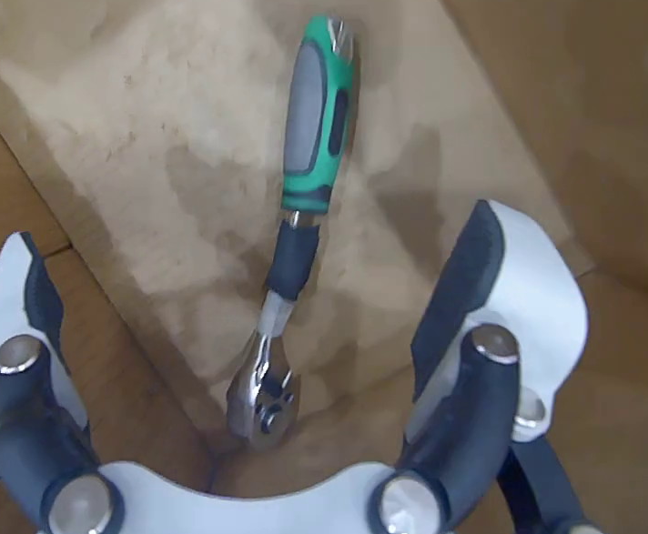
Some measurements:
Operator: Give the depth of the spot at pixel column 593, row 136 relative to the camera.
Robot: 0.147 meters
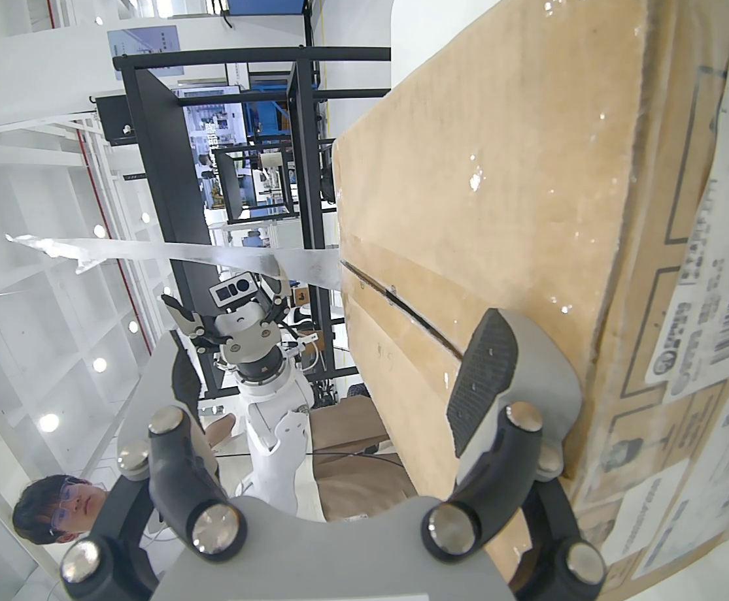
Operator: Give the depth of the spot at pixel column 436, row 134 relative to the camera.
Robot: 0.122 meters
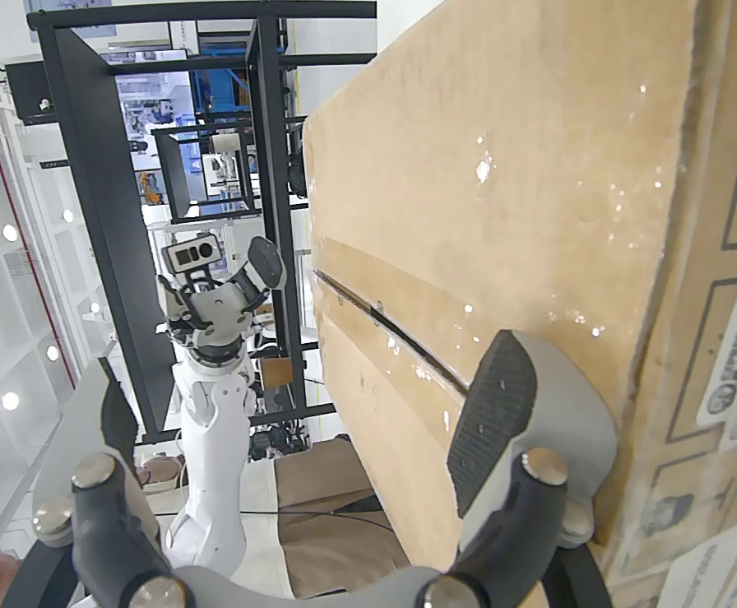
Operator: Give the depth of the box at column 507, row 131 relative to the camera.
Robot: 0.096 meters
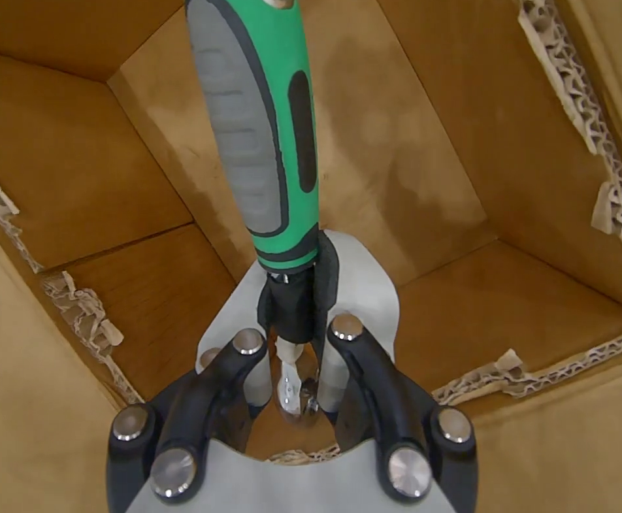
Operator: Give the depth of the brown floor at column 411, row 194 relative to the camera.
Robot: 0.253 meters
